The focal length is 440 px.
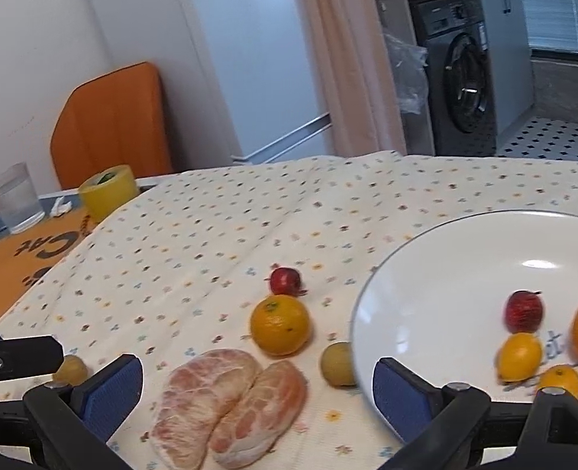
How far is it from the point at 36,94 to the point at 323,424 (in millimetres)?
1340

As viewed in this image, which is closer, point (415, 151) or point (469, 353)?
point (469, 353)

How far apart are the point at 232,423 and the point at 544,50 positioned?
2862mm

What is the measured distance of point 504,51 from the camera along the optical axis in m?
1.96

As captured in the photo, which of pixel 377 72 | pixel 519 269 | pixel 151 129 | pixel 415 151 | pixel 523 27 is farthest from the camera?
pixel 523 27

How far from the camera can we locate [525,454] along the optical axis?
0.06 metres

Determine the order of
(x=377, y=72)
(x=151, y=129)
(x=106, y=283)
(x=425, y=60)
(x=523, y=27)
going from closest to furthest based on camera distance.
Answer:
(x=106, y=283)
(x=151, y=129)
(x=377, y=72)
(x=425, y=60)
(x=523, y=27)

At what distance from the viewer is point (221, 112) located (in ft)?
3.40

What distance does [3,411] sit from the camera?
0.240ft

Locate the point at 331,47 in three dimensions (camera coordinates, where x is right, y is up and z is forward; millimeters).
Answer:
(124, 526, 1157)

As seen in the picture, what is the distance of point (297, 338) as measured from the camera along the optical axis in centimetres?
26.9

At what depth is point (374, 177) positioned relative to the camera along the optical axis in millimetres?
471

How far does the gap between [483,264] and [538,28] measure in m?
2.70

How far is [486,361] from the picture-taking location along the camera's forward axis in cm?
22.6

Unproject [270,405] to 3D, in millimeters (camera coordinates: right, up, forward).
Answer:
(-9, -89, 218)

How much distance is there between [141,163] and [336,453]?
1.05 metres

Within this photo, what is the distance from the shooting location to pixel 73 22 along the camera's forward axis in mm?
1170

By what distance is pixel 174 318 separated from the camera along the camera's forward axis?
13.36 inches

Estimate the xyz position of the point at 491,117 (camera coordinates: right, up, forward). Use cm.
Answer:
(99.3, 57.6, 194.0)

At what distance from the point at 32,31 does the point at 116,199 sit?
971mm

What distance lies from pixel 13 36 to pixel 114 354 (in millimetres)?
1233

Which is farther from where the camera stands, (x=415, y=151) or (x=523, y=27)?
(x=523, y=27)

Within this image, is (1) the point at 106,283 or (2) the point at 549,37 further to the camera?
(2) the point at 549,37
